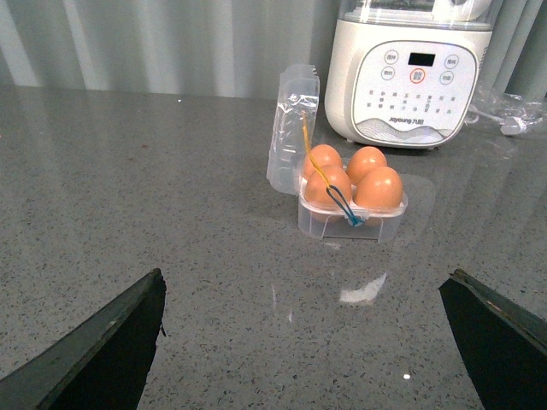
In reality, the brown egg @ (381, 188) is 4 cm wide.
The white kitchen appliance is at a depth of 43 cm.
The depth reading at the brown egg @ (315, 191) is 30 cm.
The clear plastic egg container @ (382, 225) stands 3 cm high.
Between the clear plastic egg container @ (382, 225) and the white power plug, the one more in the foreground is the clear plastic egg container.
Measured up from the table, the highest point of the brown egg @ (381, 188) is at 6 cm.
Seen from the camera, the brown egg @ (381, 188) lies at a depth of 30 cm.
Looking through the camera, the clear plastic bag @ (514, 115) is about 59 cm away.
